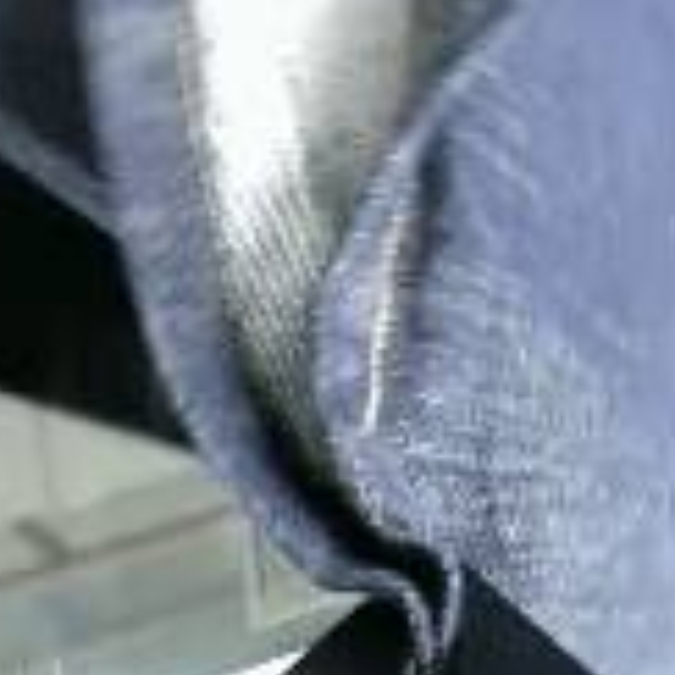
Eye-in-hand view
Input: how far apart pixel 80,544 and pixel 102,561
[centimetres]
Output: 0.5 cm
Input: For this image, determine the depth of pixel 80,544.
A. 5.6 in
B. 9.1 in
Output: B
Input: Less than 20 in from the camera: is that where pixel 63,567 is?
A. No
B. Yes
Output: B
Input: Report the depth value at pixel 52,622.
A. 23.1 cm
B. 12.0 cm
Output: A
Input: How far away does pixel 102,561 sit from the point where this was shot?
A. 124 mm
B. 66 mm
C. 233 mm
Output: C
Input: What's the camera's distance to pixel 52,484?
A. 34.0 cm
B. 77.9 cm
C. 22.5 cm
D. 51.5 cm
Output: C
